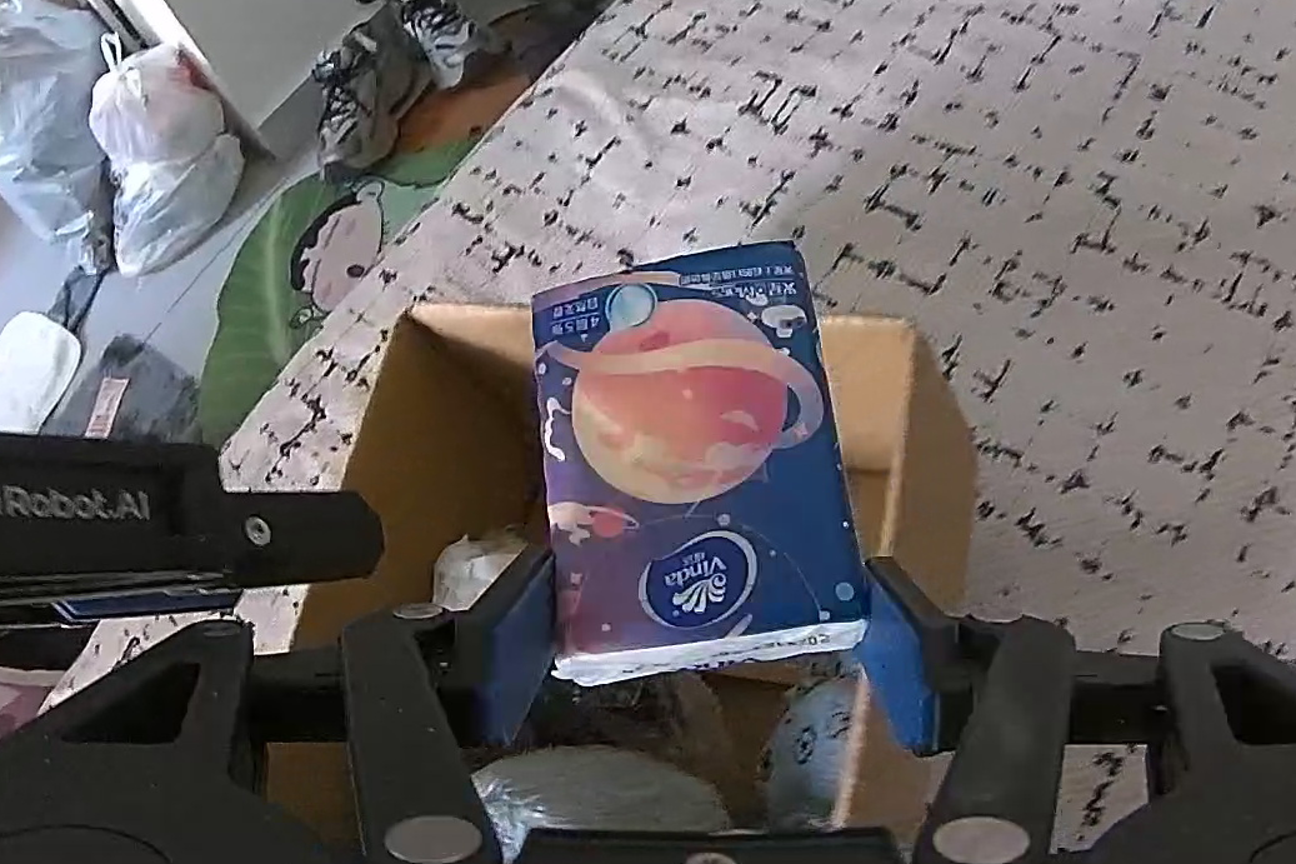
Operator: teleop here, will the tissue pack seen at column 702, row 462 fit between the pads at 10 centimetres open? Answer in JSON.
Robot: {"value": true}
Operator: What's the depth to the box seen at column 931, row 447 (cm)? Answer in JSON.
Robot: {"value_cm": 21.5}
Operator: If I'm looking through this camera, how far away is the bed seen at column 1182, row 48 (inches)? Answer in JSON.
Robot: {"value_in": 14.2}
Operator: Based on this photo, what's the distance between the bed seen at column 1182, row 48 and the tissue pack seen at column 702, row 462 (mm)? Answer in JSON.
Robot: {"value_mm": 340}
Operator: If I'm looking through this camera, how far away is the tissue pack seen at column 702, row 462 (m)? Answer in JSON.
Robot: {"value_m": 0.139}
